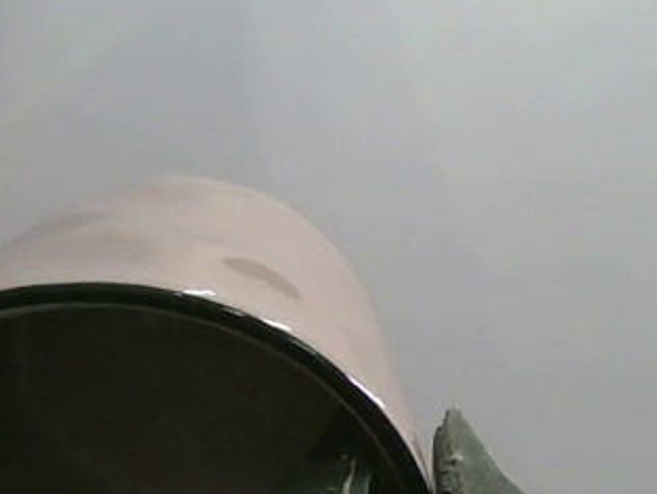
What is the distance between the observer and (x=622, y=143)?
0.690 metres

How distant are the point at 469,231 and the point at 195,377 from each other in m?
0.509

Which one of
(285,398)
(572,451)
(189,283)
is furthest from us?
(572,451)

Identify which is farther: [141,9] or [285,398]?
[141,9]

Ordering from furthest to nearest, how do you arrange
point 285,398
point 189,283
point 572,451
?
point 572,451 → point 285,398 → point 189,283

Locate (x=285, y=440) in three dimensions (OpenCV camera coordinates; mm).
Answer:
(-9, 42, 179)

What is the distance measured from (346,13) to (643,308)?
346mm

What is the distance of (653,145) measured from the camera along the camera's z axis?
27.27 inches

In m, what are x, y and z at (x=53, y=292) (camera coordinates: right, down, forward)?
(-0.035, 0.006, 0.110)

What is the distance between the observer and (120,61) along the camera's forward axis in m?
0.670

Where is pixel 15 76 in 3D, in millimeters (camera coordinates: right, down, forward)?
(-239, -129, 672)

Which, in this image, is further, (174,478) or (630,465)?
(630,465)

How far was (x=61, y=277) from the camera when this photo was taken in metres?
0.112

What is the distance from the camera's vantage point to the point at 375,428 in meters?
0.113

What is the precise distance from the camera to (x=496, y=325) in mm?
652

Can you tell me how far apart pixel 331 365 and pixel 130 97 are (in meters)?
0.592

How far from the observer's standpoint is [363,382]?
0.113 meters

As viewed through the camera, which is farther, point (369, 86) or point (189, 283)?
point (369, 86)

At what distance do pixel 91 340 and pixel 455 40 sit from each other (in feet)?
1.882

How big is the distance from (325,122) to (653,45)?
0.299 meters

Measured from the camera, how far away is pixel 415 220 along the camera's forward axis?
661mm

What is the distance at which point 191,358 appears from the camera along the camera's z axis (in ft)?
0.576

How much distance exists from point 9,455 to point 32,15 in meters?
0.575
